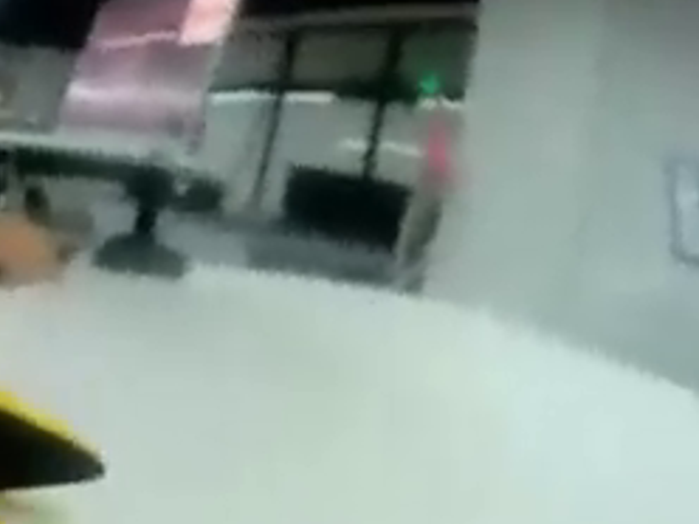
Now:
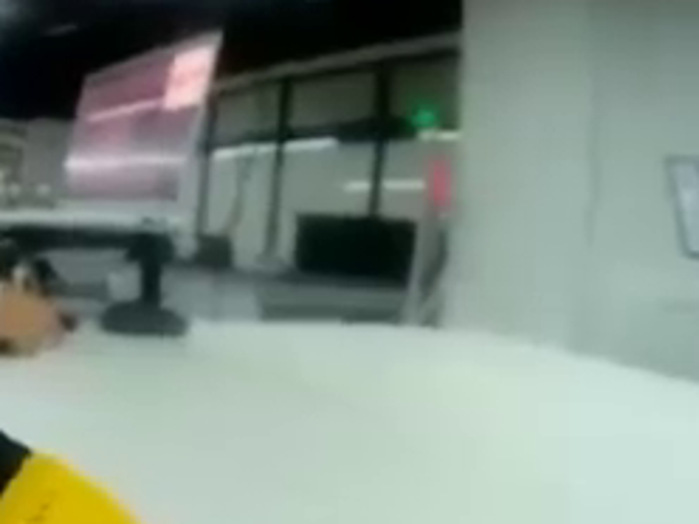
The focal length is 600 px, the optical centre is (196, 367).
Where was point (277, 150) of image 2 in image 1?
[276, 99]
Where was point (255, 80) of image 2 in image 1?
[268, 27]
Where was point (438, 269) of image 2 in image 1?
[427, 236]
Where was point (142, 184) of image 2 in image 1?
[148, 118]
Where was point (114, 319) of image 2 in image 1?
[109, 255]
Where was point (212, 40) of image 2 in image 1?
out of view
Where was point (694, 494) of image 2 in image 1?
[691, 508]
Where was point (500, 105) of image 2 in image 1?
[509, 83]
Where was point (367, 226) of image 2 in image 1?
[360, 186]
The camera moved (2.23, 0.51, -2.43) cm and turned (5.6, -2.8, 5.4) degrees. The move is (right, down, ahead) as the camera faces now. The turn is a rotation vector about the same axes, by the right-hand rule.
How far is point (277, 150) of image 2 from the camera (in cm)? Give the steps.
Same point in image 1: (276, 99)
Lens distortion: too large to triangulate
Estimated depth ≈ 427.8 cm
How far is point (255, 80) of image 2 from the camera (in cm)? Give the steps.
Same point in image 1: (268, 27)
Lens distortion: too large to triangulate
Estimated depth ≈ 440.2 cm
